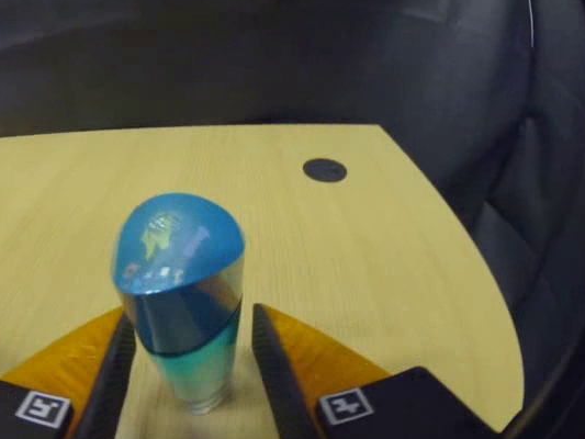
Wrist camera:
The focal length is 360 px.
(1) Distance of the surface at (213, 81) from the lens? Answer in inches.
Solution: Close to 22.0 inches.
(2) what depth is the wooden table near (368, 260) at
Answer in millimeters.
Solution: 343 millimeters from the camera.
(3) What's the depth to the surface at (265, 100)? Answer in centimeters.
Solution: The camera is 59.9 centimeters from the surface at (265, 100).
